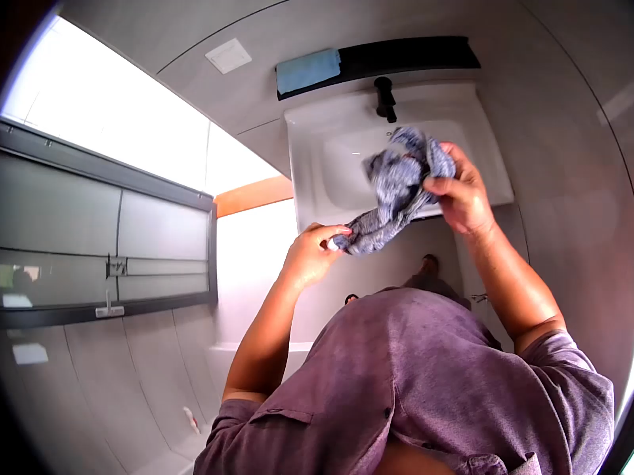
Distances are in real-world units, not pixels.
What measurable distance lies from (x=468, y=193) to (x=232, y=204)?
170.2 centimetres

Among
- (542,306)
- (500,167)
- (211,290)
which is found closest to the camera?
(542,306)

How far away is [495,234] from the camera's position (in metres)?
0.283

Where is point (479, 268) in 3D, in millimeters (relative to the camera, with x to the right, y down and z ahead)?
(249, 47, 313)

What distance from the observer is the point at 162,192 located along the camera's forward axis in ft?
3.865

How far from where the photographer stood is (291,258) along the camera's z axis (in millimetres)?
404

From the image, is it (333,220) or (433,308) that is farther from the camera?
(333,220)

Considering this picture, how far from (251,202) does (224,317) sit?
867 millimetres

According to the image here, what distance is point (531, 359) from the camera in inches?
6.75

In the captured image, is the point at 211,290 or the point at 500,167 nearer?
the point at 500,167

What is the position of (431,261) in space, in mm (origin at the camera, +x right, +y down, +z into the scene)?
(616, 130, 1219)

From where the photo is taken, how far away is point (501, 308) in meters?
0.291

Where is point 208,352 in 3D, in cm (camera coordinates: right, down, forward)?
(-79.8, 79.9, 148.0)

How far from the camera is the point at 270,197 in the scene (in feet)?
5.828

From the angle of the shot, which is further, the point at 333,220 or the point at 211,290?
the point at 211,290

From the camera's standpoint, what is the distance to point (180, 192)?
1.354 meters

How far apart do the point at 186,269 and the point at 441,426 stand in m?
1.527

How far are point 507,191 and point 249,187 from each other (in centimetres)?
163.6

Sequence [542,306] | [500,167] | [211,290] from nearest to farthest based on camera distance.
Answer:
[542,306] → [500,167] → [211,290]

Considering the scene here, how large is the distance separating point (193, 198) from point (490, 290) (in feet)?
5.331

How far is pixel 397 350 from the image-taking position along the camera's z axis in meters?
0.248

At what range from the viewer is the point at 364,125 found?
0.674m

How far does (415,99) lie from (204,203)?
1450 mm
